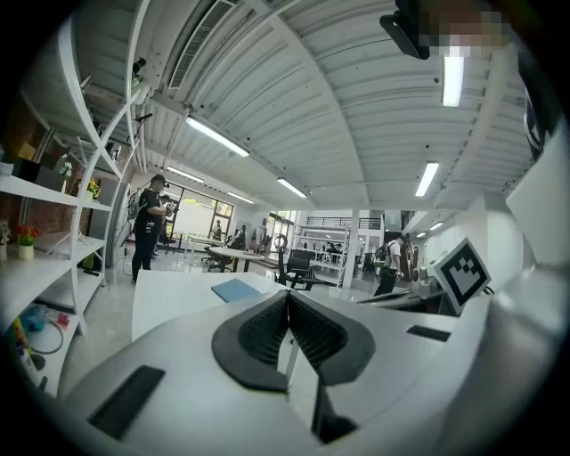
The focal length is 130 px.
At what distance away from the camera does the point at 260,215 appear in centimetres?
530.7

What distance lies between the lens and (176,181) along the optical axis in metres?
4.04

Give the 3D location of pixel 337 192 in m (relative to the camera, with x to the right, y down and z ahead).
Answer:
(1.602, -1.012, 3.875)

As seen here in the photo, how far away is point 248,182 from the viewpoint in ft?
13.96

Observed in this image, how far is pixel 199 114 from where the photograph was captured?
5.489ft

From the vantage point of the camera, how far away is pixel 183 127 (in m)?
1.95

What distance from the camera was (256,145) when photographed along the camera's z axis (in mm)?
2475

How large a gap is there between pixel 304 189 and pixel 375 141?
241.5 cm

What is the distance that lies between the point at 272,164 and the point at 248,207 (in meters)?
2.43

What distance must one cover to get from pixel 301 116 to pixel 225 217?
4.25 meters

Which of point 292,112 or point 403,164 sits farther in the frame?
point 403,164

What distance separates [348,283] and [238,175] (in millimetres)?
4843

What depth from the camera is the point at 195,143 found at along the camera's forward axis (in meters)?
2.46

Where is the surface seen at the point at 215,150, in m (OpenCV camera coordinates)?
(-1.643, -1.780, 2.691)

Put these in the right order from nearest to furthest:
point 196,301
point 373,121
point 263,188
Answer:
point 196,301, point 373,121, point 263,188

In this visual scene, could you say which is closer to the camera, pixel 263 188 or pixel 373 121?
pixel 373 121

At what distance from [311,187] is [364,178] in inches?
60.64

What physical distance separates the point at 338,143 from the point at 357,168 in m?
0.63

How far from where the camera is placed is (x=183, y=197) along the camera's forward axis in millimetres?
4225

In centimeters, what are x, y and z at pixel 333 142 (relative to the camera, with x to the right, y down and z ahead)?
(84.2, -147.2, 205.5)

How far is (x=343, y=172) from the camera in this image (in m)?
2.87

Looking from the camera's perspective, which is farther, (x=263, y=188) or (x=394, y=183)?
(x=263, y=188)

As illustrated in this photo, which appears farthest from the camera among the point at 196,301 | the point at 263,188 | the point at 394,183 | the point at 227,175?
the point at 263,188
